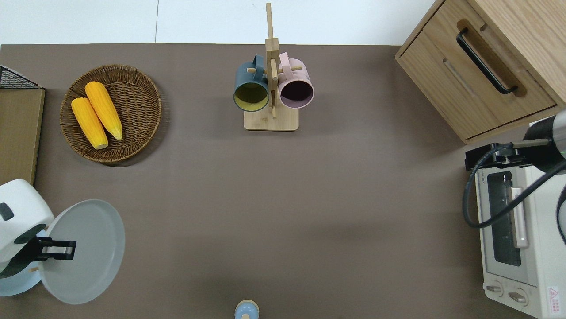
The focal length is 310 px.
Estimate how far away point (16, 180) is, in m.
0.36
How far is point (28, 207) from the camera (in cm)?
35.4
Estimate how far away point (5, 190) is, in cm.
35.4
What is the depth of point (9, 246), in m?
0.34
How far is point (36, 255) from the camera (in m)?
0.41
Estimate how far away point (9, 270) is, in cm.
37.7
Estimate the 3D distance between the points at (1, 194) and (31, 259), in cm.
10.8
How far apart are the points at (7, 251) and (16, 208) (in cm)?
4.7
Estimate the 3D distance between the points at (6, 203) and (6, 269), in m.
0.09
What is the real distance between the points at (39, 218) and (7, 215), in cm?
2.9
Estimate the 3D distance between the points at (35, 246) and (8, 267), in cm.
3.9
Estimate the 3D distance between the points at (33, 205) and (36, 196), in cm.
1.3
